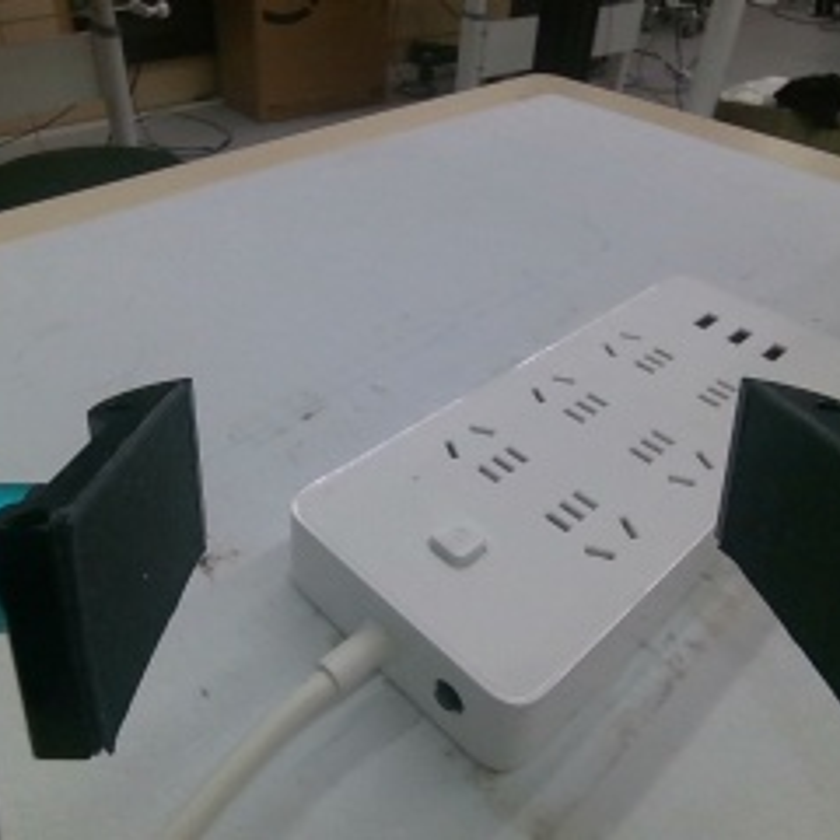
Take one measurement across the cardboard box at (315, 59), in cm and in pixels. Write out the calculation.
True span ~ 58.0 cm
Edge pixels: (218, 59), (386, 59)
Apparent span = 386 - 218 = 168 px
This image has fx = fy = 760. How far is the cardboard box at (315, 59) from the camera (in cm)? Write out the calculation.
Distance from the camera = focal length * true span / apparent span = 760 * 58.0 / 168 = 262.4 cm
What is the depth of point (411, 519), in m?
0.206
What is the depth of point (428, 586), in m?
0.189
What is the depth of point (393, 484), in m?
0.216
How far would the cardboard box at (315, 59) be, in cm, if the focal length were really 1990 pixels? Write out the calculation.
Distance from the camera = focal length * true span / apparent span = 1990 * 58.0 / 168 = 687.0 cm
